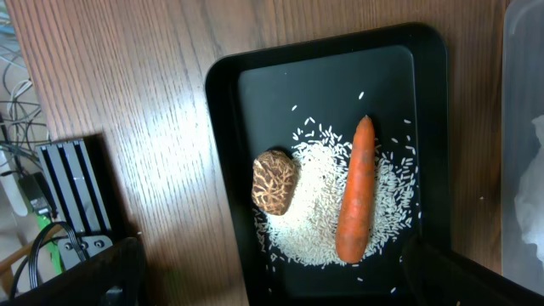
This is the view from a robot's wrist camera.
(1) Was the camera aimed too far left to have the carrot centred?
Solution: Yes.
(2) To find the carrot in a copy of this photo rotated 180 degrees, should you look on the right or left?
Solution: Left.
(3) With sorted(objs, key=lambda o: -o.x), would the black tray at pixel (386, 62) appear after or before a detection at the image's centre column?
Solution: Before.
